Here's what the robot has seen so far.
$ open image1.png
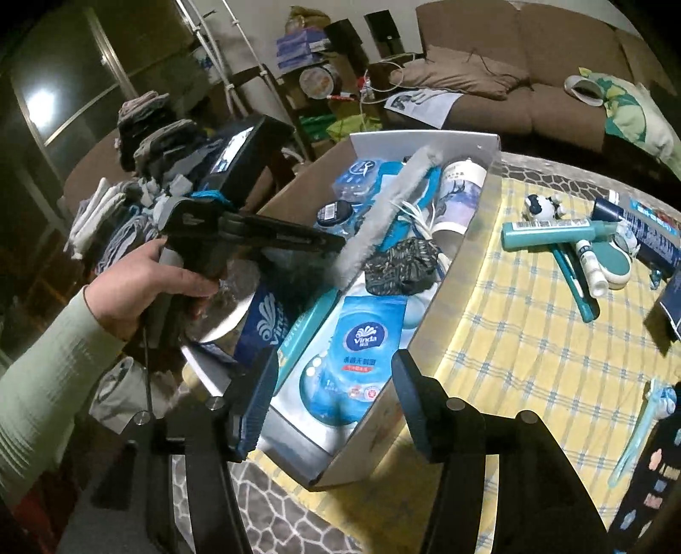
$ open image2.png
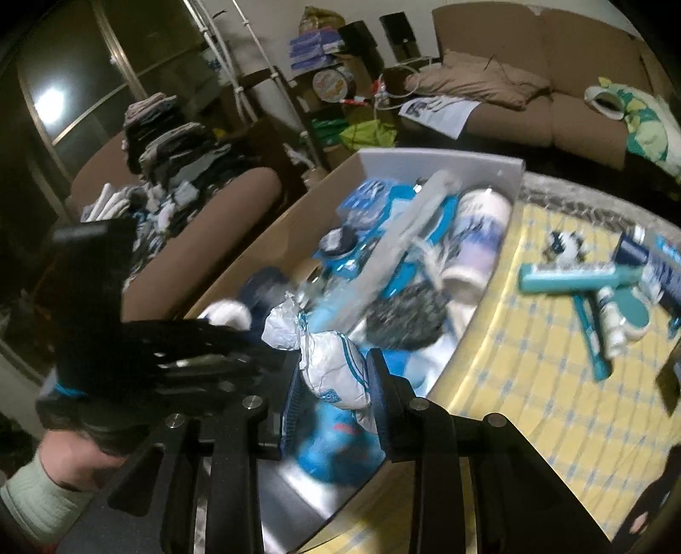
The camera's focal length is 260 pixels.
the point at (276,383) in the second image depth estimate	8.8 cm.
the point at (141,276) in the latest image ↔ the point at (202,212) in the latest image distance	28.6 cm.
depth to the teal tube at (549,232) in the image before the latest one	22.7 cm.
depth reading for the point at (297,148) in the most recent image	125.0 cm.
